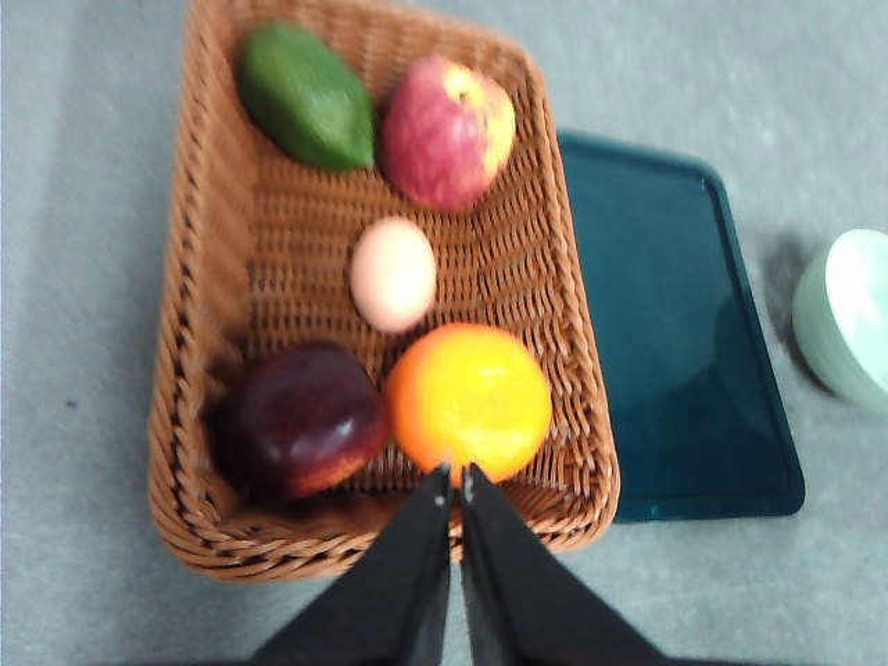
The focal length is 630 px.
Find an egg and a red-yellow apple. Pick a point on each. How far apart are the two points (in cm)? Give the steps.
Egg: pixel (391, 272), depth ≈ 30.7 cm
Red-yellow apple: pixel (447, 132), depth ≈ 31.7 cm
Offset in the image plane ≈ 7.6 cm
Depth offset = 31.7 - 30.7 = 1.0 cm
Distance = √(offset in the image plane² + depth offset²) = √(7.6² + 1.0²) = 7.7 cm
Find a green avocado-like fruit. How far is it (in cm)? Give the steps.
Location: (307, 95)
Edge pixels: (270, 138), (345, 62)
Apparent size = √((345 - 270)² + (138 - 62)²) = 107 px
Physical size ≈ 5.6 cm
Distance = focal length × physical size / apparent size = 630 × 5.6 / 107 = 33.0 cm
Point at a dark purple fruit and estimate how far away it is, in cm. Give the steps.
Location: (299, 421)
Edge pixels: (219, 471), (369, 378)
Apparent size = √((369 - 219)² + (471 - 378)²) = 176 px
Physical size ≈ 6.8 cm
Distance = focal length × physical size / apparent size = 630 × 6.8 / 176 = 24.3 cm
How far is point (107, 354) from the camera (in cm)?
29.0
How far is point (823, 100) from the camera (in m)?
0.624
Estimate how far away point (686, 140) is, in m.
0.514
